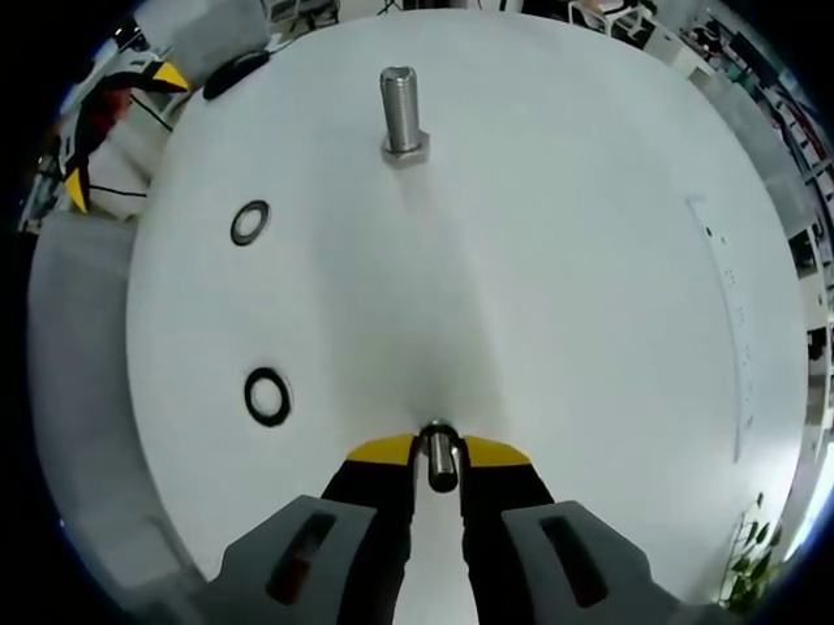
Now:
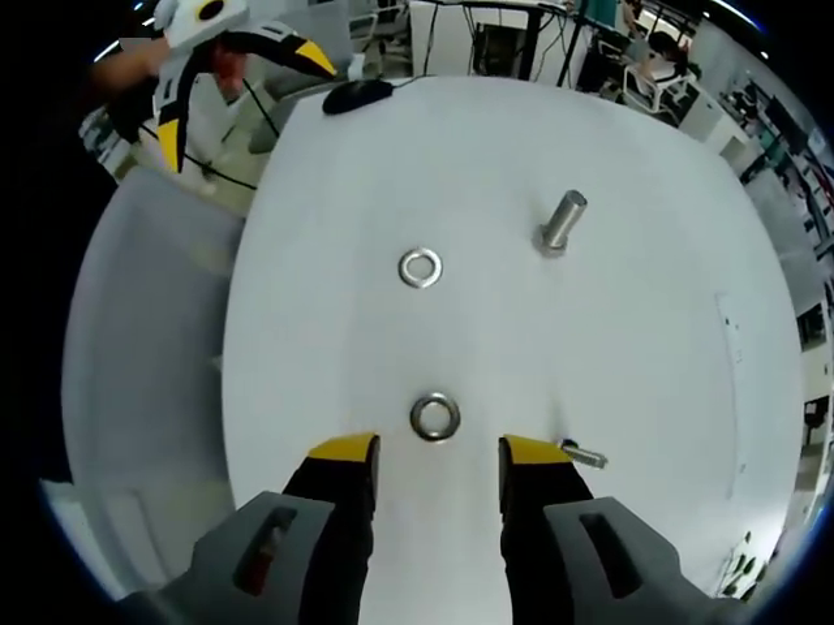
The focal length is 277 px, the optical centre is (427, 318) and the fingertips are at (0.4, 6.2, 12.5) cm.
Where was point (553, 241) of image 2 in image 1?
[403, 142]
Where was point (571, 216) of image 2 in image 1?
[404, 98]
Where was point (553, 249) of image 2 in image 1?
[403, 153]
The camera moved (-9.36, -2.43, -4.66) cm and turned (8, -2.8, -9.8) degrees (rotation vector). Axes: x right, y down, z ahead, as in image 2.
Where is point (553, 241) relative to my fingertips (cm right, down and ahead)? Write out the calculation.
In image 1: (403, 142)
Lens distortion: too large to triangulate
Depth by eye: about 20.8 cm
Right of the camera: about 10.5 cm
Down from the camera: about -6.4 cm
From the fingertips = (right, down, depth) - fingertips = (10.5, -6.4, 20.8) - (0.4, 6.2, 12.5) = (10.1, -12.6, 8.3) cm
Between the fingers? no
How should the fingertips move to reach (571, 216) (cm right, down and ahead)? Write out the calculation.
In image 1: (404, 98)
Lens distortion: too large to triangulate
Depth by eye: about 17.5 cm
Right of the camera: about 10.7 cm
Down from the camera: about -7.5 cm
From the fingertips = (right, down, depth) - fingertips = (10.7, -7.5, 17.5) - (0.4, 6.2, 12.5) = (10.3, -13.7, 5.0) cm
Between the fingers? no
